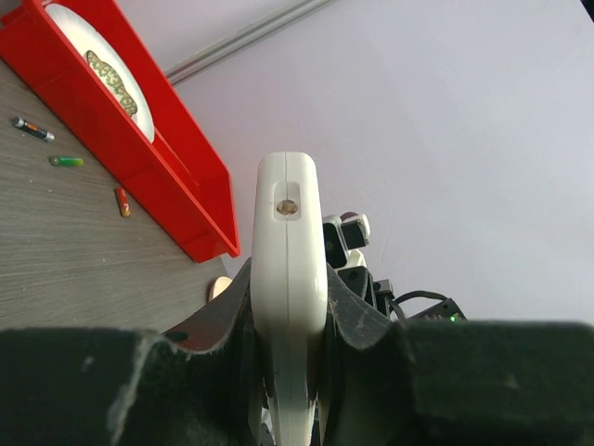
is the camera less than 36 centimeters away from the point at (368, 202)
no
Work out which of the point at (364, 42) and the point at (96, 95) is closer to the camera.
the point at (96, 95)
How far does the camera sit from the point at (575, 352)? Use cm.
3.1 centimeters
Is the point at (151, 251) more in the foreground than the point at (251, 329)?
no
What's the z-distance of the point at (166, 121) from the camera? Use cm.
73.1 centimeters
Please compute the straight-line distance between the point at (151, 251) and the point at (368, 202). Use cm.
45.8 centimeters
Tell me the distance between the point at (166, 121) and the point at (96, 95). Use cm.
31.3 centimeters
